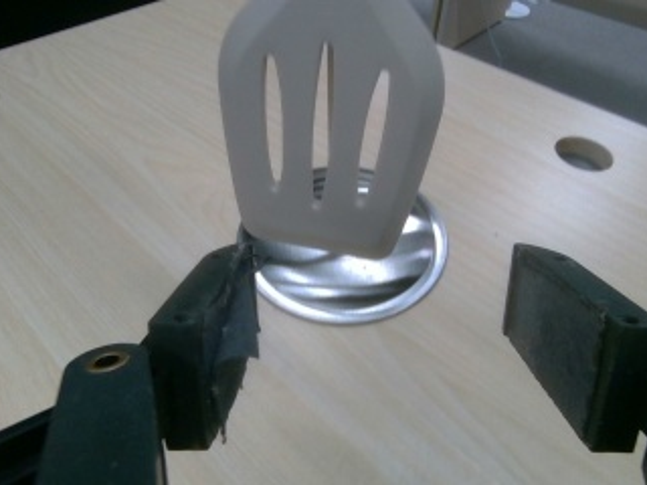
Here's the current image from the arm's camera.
### For my depth test, please say which of the surface at (637,23) and the slotted spatula near (332,130) is the farther object.
surface at (637,23)

### Which has the lower depth value, the surface at (366,292) or the surface at (316,421)?
surface at (316,421)

### how far away is the surface at (27,409) from the camera in this shot
(Unit: mm) Just the number.
239

### Please report the distance between the lens and the surface at (552,465). (Unit: mm) Just the number.
215

### Q: distance between the surface at (27,409) and the slotted spatula near (332,130)? (Unit: mm) Just the number.
223

### please estimate depth for the surface at (326,370)
(Unit: mm) Just the number.
249

